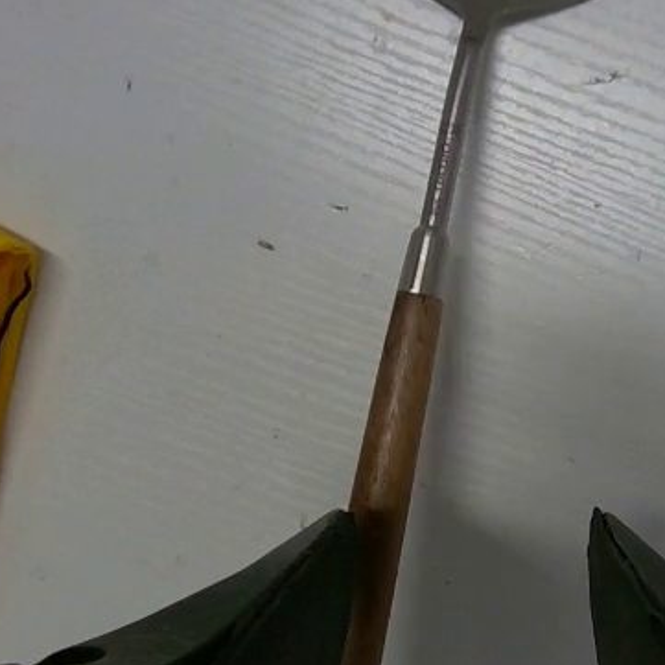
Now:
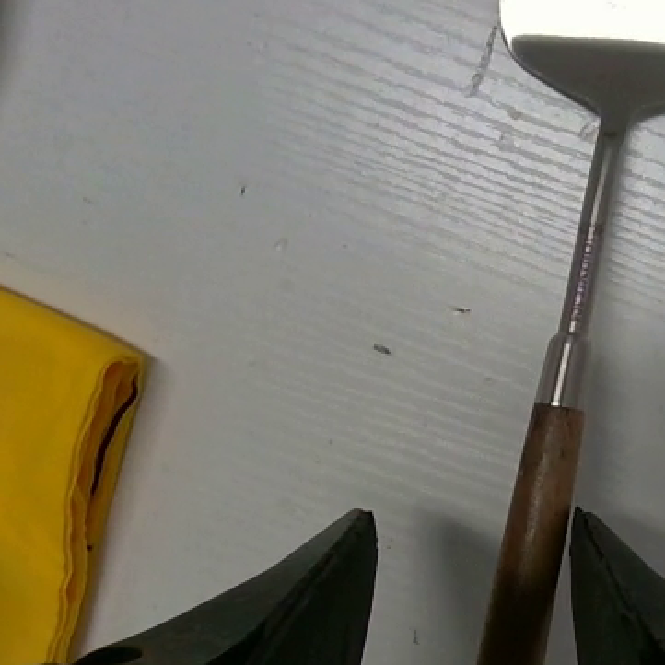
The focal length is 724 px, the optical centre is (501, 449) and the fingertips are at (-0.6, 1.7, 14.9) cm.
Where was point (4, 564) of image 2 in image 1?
out of view
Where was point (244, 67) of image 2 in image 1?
out of view
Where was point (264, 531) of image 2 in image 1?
[160, 422]
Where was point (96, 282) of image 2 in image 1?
out of view
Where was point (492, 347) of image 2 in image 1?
[369, 244]
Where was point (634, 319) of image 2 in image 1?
[498, 218]
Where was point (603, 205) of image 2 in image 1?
[462, 106]
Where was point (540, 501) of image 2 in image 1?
[399, 379]
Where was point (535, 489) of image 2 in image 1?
[395, 369]
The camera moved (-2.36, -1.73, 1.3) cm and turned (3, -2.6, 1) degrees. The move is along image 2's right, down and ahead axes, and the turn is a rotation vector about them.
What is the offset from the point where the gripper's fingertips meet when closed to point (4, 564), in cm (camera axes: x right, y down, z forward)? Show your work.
Same point in image 1: out of view, so can't triangulate
Depth by eye ≈ 19.6 cm
Right of the camera ≈ -13.7 cm
Down from the camera ≈ 3.2 cm
From the fingertips = (right, down, depth) - fingertips = (-13.7, 3.2, 19.6) - (-0.6, 1.7, 14.9) = (-13.1, 1.5, 4.7) cm
Would closing now pinch that exact spot? no
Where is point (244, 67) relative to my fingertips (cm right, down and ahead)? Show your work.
Same point in image 1: out of view, so can't triangulate
Depth by eye ≈ 16.9 cm
Right of the camera = (x - centre x) · depth / focal length = (244 - 501) · 16.9 / 724 = -6.0 cm
Down from the camera = (y - centre y) · depth / focal length = (67 - 449) · 16.9 / 724 = -8.9 cm
From the fingertips = (right, down, depth) - fingertips = (-6.0, -8.9, 16.9) - (-0.6, 1.7, 14.9) = (-5.4, -10.6, 2.0) cm
Would closing now pinch that exact spot? no
